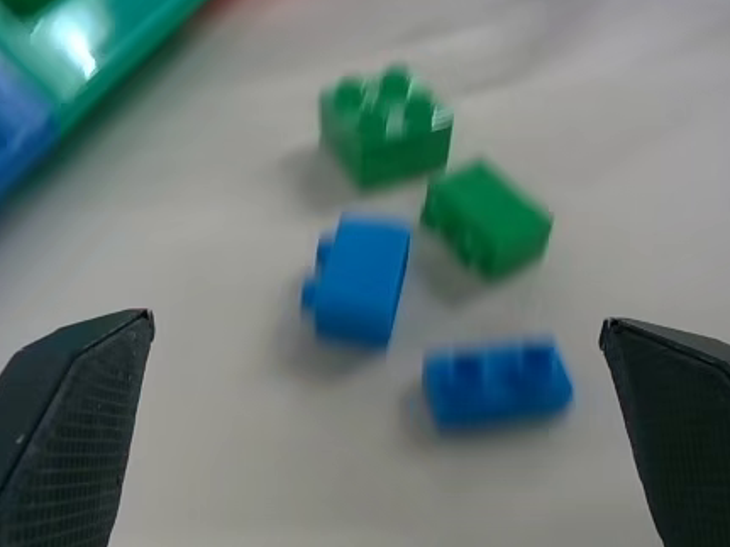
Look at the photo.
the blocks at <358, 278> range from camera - 172 millimeters
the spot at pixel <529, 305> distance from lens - 172 millimeters
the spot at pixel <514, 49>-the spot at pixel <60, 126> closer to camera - the spot at pixel <60, 126>
